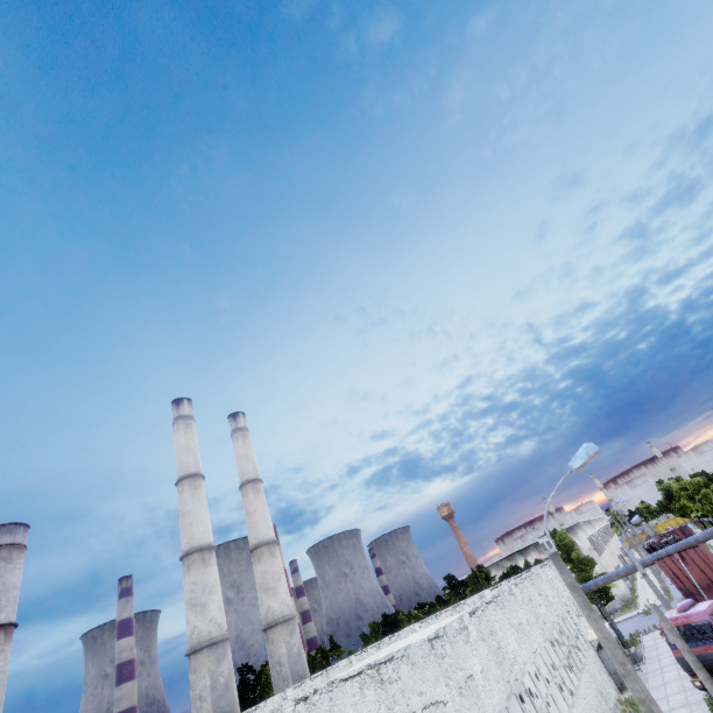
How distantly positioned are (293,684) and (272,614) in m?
4.83

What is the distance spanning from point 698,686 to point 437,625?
1824 cm

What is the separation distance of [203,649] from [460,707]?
830 inches

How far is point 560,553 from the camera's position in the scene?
3636 centimetres

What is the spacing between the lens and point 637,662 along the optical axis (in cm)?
2818

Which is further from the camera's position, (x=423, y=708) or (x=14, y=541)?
(x=14, y=541)

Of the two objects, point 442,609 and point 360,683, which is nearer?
point 360,683

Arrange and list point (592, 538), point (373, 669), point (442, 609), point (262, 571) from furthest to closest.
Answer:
point (592, 538) > point (442, 609) > point (262, 571) > point (373, 669)

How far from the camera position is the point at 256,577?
3294 centimetres

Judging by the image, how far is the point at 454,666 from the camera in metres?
12.6

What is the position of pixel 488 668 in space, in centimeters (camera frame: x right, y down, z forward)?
(498, 1194, 1420)

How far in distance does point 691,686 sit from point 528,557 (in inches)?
1288

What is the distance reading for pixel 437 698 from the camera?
38.3 ft

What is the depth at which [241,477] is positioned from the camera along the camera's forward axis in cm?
3827

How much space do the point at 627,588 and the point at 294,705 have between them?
185ft

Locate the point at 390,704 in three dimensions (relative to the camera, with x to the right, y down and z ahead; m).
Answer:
(1.11, 11.56, 12.33)

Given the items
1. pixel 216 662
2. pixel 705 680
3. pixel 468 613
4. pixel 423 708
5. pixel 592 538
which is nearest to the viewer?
pixel 423 708

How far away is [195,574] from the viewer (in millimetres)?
27801

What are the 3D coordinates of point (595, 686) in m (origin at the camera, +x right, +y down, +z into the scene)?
(13.88, 19.42, 21.85)

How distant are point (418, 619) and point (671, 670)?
118 feet

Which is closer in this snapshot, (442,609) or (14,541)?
(442,609)

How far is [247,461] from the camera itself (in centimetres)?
3913

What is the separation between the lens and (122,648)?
76610mm
